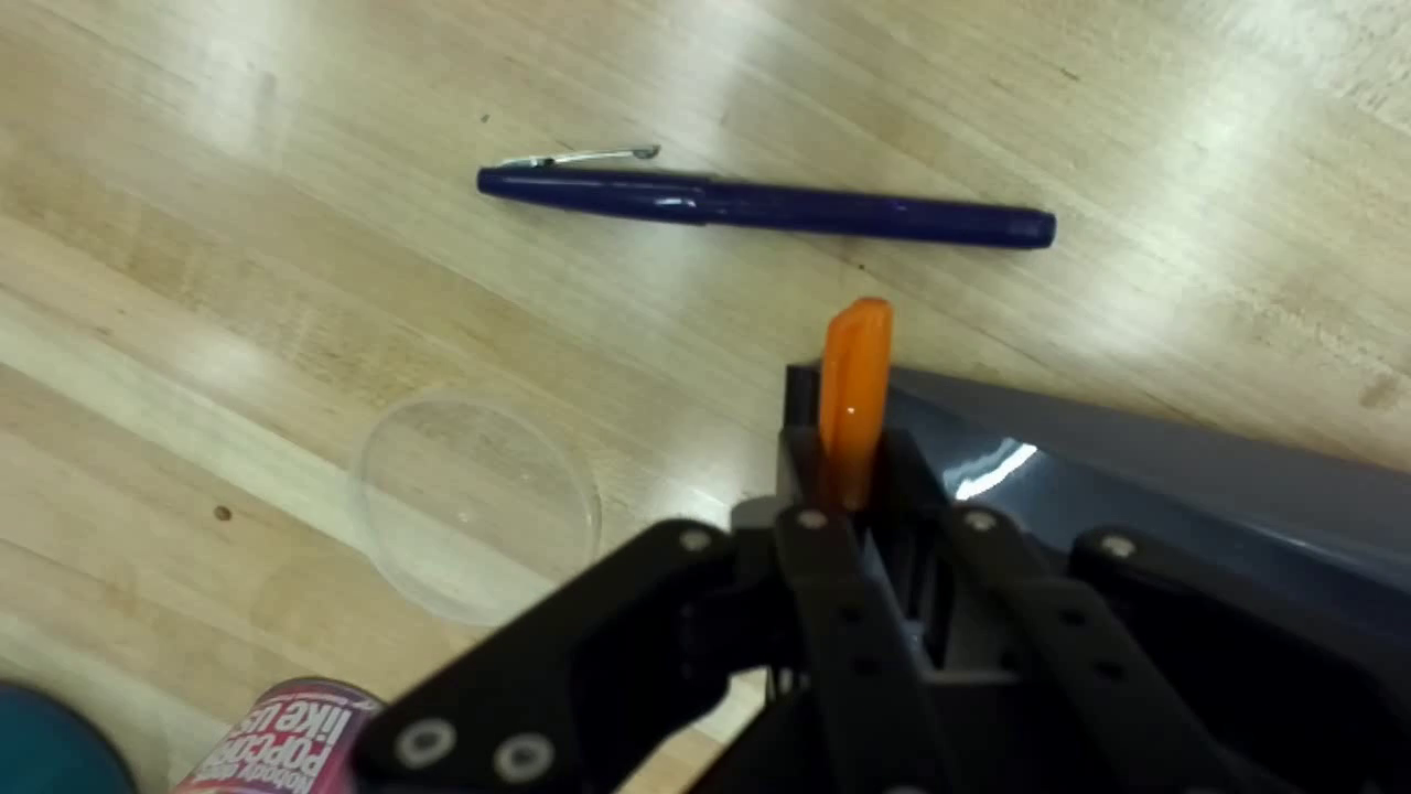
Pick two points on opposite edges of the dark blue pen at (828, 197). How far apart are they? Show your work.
Physical size ≈ 13.9 cm
Edge pixels: (481, 168), (1053, 217)
Size in the image = √((1053 - 481)² + (217 - 168)²) = 574 px
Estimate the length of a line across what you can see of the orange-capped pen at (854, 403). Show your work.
Physical size ≈ 1.2 cm
Edge pixels: (821, 401), (884, 405)
Size in the image = √((884 - 821)² + (405 - 401)²) = 63 px
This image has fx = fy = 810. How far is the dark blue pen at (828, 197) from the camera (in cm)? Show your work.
Distance = focal length × physical size / size in the image = 810 × 13.9 / 574 = 19.6 cm
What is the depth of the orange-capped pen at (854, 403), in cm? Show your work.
Distance = focal length × physical size / size in the image = 810 × 1.2 / 63 = 15.4 cm
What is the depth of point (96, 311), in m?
0.252
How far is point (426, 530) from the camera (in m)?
0.259
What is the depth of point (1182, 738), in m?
0.075
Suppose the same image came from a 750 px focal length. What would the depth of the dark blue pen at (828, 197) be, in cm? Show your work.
Distance = focal length × physical size / size in the image = 750 × 13.9 / 574 = 18.2 cm
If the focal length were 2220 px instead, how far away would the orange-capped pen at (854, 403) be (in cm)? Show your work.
Distance = focal length × physical size / size in the image = 2220 × 1.2 / 63 = 42.3 cm
